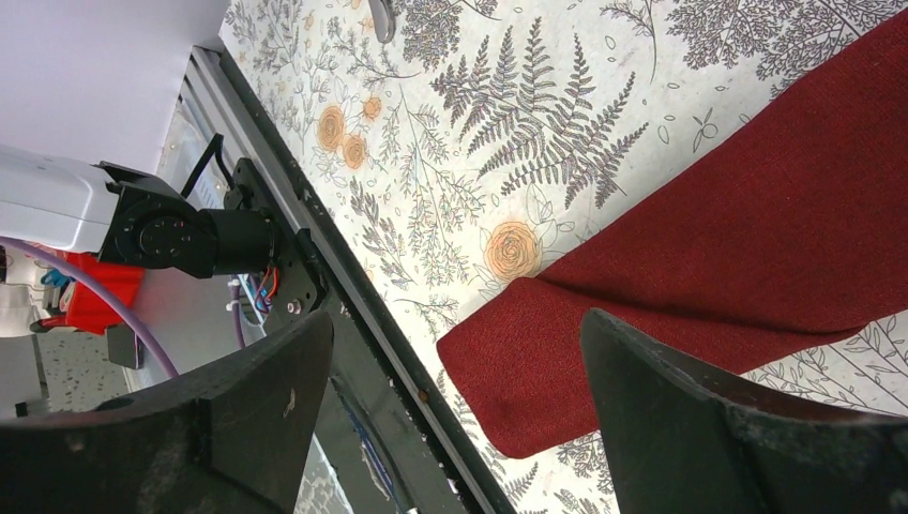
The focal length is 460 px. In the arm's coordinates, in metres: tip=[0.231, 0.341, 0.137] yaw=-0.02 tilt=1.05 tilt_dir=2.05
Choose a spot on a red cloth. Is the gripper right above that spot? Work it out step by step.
Red cloth: at (748, 267)
Spot straight below the gripper: (593, 297)
Offset right in the picture ≈ 0.066 m
Offset up in the picture ≈ 0.015 m
Picture right, in the arm's axes = (cos(yaw), sin(yaw)) = (cos(-0.02), sin(-0.02)) = (1.000, -0.020)
Picture up, in the arm's axes = (-sin(yaw), cos(yaw)) = (0.020, 1.000)
Move = offset right × picture right + offset up × picture up = 0.066 × (1.000, -0.020) + 0.015 × (0.020, 1.000) = (0.066, 0.014) m
Goal = tip + move = (0.231, 0.341) + (0.066, 0.014) = (0.297, 0.355) m
Length of the move = √(0.066² + 0.014²) = 0.067 m
Lined up (within 0.02 m)? 0.067 ≥ 0.02, so no
